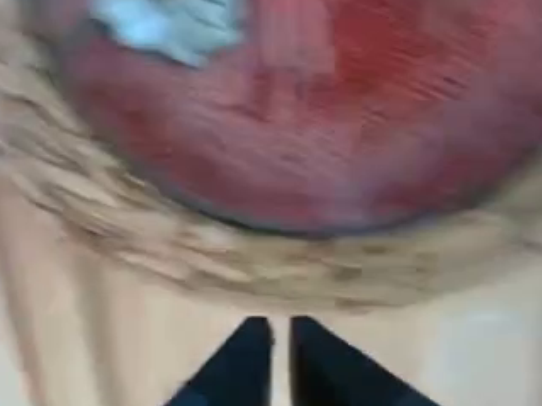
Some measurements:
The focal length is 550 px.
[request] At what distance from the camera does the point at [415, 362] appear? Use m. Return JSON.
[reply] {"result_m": 0.271}
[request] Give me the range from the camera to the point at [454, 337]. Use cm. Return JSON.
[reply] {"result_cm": 26.4}
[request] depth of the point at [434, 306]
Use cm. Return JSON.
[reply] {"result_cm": 26.2}
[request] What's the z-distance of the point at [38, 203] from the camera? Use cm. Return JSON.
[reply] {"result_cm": 28.9}
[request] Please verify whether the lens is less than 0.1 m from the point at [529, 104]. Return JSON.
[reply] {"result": false}
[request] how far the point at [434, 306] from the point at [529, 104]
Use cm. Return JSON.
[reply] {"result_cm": 10.1}
